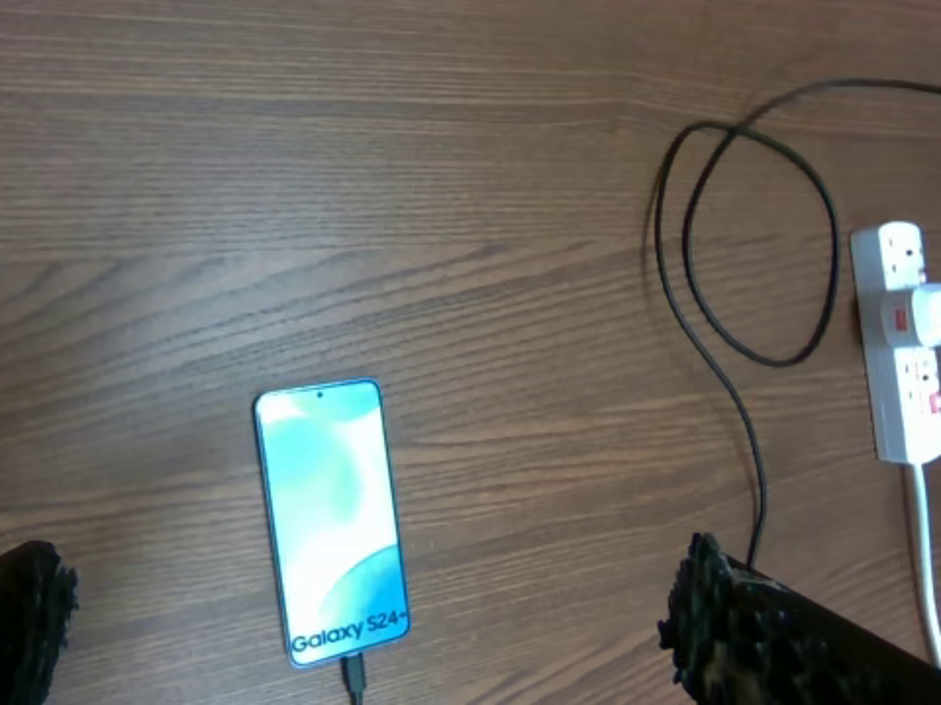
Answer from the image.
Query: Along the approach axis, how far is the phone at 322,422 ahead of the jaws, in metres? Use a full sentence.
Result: Ignoring sideways offset, the phone at 322,422 is ahead of the fingertips along the gripper's axis by 0.243 metres.
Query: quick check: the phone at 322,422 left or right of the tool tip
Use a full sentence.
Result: Relative to the gripper, the phone at 322,422 is on the left.
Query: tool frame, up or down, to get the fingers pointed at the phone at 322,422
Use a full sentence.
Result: In the gripper's own frame, the vertical direction toward the phone at 322,422 is down.
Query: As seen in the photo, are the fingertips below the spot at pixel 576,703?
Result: No.
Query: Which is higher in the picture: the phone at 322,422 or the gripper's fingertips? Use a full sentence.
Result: In the picture, the phone at 322,422 appears higher than the gripper's fingertips.
